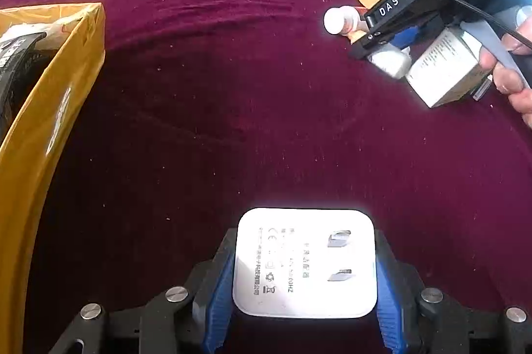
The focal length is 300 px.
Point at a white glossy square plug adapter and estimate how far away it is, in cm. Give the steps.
Pixel: (304, 262)
Opposite edges: (233, 262), (376, 265)
Size in pixels = sqrt((376 - 233)^2 + (265 - 262)^2) = 143 px
Physical size: about 4.8 cm
Depth = focal length * physical size / size in pixels = 300 * 4.8 / 143 = 10.1 cm
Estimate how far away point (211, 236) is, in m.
0.120
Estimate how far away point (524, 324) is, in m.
0.056
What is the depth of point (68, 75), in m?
0.114
